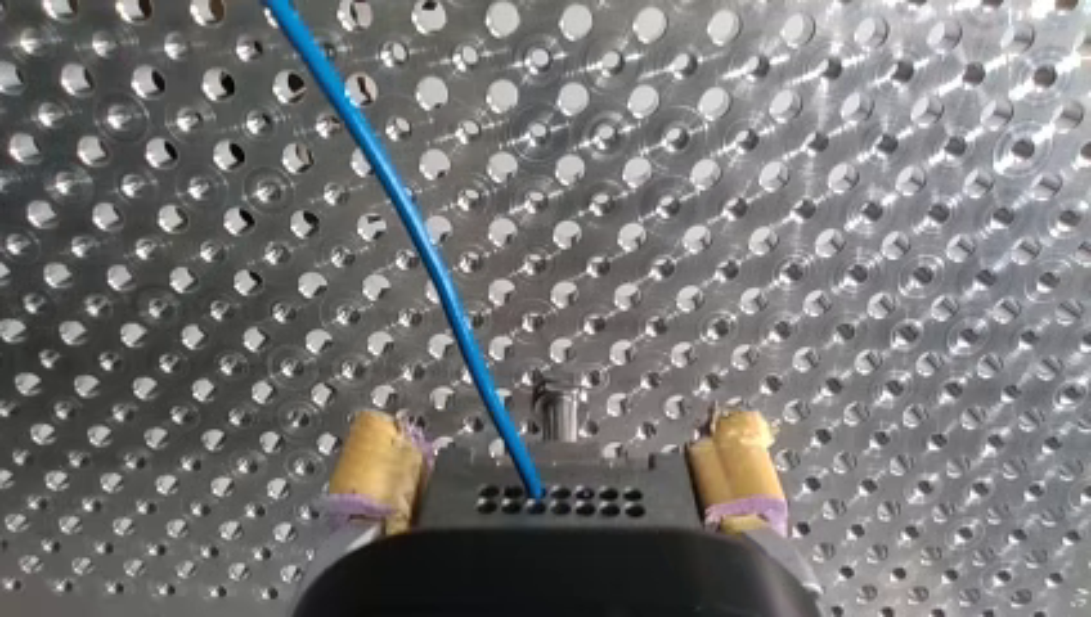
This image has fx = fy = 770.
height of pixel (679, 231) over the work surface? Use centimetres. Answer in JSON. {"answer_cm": 0.0}
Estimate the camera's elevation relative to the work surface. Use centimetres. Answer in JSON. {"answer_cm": 22.7}
